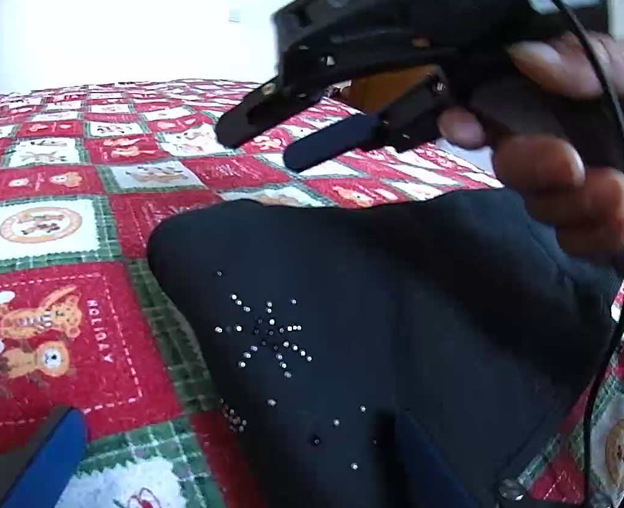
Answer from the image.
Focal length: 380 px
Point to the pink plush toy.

Not in frame.

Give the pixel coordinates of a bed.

[37, 229]

